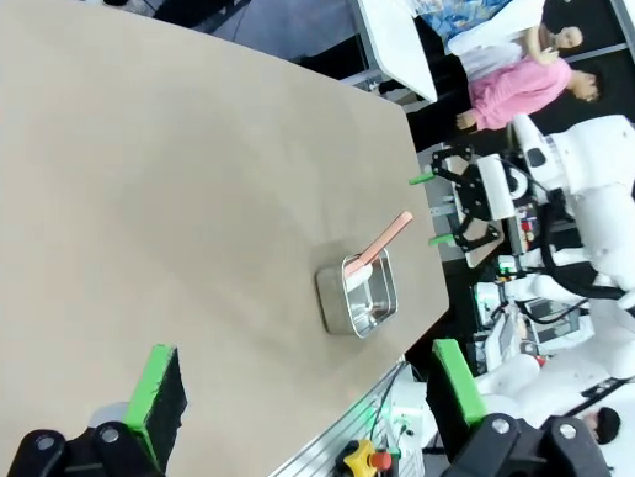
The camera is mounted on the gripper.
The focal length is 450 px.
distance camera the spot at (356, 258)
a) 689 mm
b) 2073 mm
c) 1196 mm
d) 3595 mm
a
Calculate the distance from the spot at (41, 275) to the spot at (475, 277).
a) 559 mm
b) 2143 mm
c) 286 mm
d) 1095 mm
b
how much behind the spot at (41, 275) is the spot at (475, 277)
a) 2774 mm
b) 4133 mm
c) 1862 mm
c
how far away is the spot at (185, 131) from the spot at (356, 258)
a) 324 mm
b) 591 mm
a
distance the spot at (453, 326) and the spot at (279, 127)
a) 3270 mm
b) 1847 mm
b
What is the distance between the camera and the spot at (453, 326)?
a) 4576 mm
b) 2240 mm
b
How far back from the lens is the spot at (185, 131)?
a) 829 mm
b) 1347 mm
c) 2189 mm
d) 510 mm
d
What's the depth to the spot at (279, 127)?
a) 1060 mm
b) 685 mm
b
